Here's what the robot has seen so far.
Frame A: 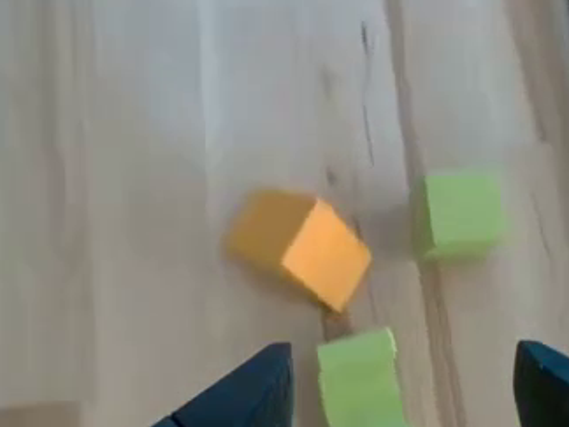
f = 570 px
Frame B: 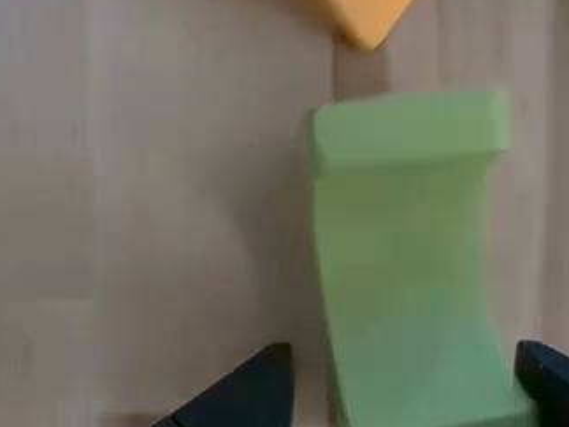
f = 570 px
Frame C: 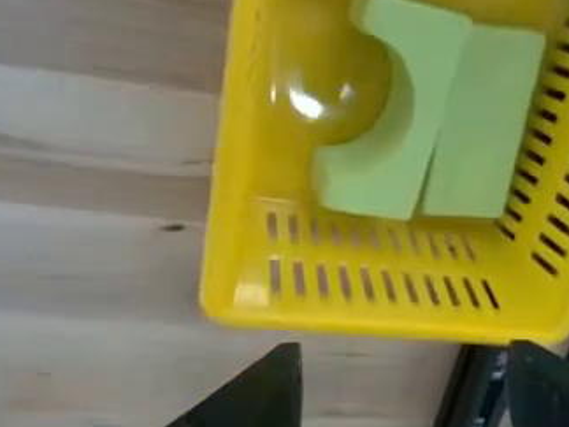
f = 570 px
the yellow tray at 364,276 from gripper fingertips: 68 mm
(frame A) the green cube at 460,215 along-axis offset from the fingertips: 122 mm
